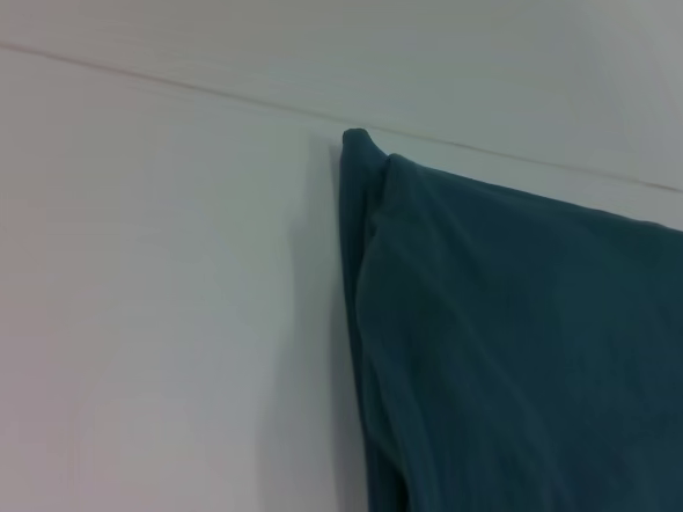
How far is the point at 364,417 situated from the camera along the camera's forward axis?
25.6cm

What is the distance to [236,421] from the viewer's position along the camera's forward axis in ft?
0.770

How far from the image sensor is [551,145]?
0.446 metres

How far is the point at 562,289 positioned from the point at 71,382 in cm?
22.2

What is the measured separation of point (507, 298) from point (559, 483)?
0.285ft

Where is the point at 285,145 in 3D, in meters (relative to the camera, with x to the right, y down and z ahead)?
(-0.028, -0.054, 0.347)

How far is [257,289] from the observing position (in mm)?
277

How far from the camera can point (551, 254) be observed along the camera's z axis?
354mm

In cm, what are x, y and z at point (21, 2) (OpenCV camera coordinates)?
(-15.5, -12.3, 34.5)

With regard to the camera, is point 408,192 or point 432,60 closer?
point 408,192

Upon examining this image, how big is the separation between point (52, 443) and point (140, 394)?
3.0 centimetres

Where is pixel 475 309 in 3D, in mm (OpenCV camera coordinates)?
(58, 23, 307)

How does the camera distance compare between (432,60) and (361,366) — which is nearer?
(361,366)

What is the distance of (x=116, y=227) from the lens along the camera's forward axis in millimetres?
272

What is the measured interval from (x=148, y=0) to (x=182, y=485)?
278 mm

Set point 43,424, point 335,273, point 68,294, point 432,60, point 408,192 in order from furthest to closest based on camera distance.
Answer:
1. point 432,60
2. point 408,192
3. point 335,273
4. point 68,294
5. point 43,424

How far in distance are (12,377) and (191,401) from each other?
0.055 metres

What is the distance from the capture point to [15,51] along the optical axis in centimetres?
31.9

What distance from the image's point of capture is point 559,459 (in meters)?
0.272

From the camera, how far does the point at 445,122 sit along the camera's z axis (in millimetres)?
419

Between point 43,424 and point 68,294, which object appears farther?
point 68,294

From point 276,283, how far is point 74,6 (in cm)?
19.1

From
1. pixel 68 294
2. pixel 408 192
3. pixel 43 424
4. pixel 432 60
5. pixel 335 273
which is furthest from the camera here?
pixel 432 60
